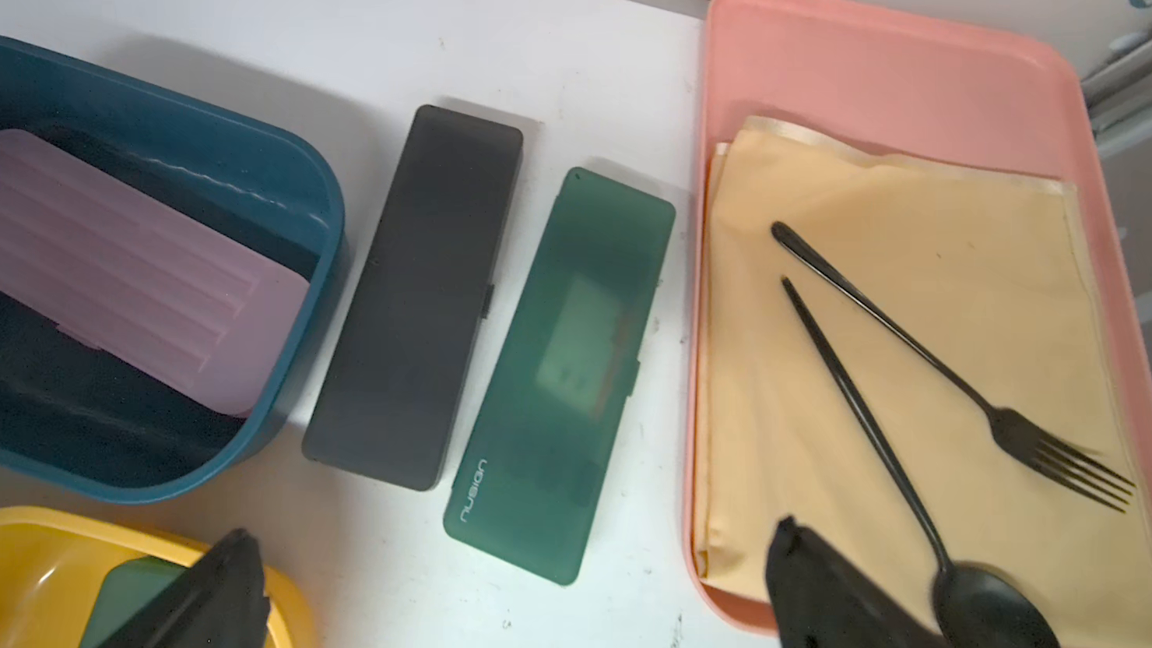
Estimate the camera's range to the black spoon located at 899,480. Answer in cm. 28.1 centimetres
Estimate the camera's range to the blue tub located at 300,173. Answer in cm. 27.8 centimetres
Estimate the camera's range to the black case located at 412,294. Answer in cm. 28.0 centimetres
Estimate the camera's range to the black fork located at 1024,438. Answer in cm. 29.5 centimetres
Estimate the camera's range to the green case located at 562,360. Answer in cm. 27.8 centimetres
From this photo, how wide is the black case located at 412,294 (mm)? 70 millimetres
